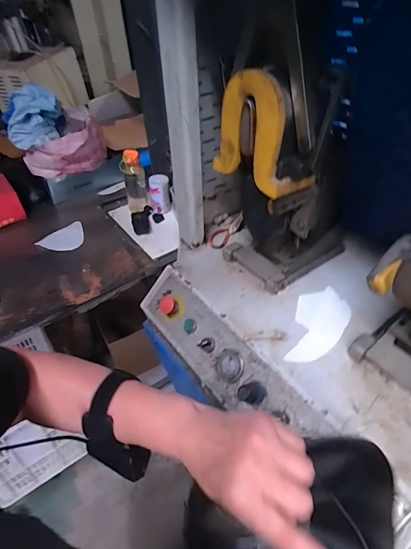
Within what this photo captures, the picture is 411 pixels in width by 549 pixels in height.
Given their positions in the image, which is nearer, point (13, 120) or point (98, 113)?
point (13, 120)

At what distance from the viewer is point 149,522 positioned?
1.142 metres

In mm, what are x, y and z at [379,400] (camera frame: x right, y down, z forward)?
(277, 200, 554)

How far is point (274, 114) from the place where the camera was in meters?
0.507

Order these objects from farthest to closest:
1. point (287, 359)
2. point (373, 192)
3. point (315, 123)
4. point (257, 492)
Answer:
point (373, 192)
point (287, 359)
point (315, 123)
point (257, 492)

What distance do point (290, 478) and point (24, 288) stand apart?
2.899 feet

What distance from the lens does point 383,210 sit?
0.774 m

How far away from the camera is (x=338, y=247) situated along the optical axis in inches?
32.56

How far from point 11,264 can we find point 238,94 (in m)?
0.818

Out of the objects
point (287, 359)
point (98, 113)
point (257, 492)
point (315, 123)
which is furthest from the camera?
point (98, 113)

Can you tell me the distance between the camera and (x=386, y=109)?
697 mm

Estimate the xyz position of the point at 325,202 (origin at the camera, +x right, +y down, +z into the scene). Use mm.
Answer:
(268, -161, 781)

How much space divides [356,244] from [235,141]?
15.94 inches

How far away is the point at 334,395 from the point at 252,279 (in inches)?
11.58

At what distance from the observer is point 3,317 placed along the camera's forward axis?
2.873ft

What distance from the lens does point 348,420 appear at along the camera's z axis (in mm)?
528

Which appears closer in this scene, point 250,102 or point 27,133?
point 250,102

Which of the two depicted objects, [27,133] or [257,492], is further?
[27,133]

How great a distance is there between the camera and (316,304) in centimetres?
70.7

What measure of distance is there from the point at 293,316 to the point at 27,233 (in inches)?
33.92

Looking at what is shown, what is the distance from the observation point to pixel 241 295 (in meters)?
0.739

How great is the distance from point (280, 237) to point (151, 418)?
1.663 feet

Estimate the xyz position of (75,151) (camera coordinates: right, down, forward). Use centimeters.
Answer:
(-40.1, -38.0, 107.5)
